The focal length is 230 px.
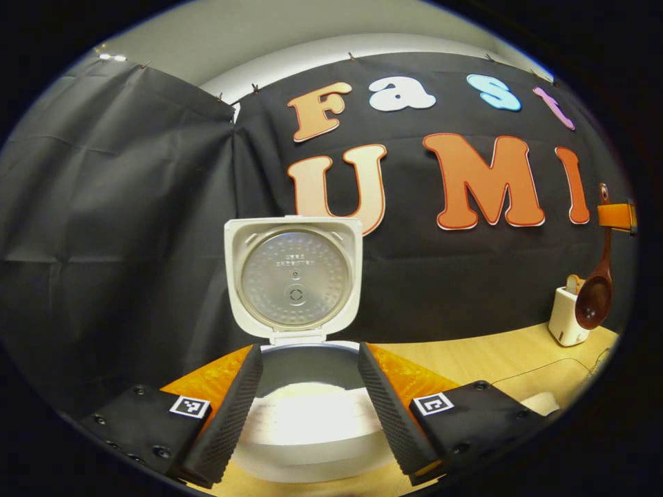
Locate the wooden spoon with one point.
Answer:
(597, 304)

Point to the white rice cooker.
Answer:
[306, 442]

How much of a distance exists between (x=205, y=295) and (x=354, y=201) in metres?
0.629

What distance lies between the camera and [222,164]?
0.858 m

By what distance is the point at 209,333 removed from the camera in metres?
0.646

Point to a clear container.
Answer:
(554,386)

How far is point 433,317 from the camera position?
0.602 m

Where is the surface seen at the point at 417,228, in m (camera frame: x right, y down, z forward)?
(0.237, -0.061, 0.573)

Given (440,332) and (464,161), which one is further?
(440,332)

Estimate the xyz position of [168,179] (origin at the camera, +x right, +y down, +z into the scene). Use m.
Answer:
(-0.563, -0.284, 0.584)

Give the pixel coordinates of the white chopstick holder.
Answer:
(564, 325)

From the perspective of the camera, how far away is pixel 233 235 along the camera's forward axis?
0.347m

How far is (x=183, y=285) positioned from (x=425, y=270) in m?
0.767

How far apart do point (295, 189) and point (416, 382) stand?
2.443 feet

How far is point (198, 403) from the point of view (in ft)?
0.191

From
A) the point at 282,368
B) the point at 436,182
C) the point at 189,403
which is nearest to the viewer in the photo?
the point at 189,403

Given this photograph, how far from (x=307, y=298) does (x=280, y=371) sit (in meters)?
0.172

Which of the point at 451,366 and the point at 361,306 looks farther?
the point at 361,306

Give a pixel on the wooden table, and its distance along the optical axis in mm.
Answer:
(472, 355), 460 mm

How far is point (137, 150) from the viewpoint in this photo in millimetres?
455

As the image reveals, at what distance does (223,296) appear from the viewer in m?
0.728

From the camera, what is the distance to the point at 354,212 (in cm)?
64.9
